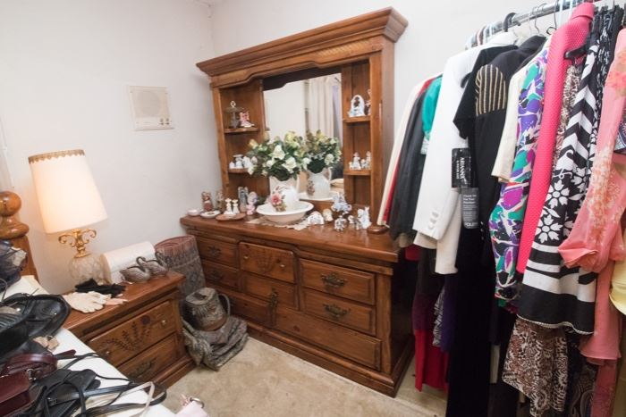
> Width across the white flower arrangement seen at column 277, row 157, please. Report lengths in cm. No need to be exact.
32 cm
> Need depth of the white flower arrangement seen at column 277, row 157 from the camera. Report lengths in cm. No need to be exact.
226 cm
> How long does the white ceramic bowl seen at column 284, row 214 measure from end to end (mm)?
346 mm
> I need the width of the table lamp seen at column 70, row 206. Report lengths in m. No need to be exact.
0.29 m
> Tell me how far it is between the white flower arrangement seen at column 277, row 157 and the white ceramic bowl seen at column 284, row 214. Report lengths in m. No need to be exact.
0.36 m
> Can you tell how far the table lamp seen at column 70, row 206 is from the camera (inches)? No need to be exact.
71 in
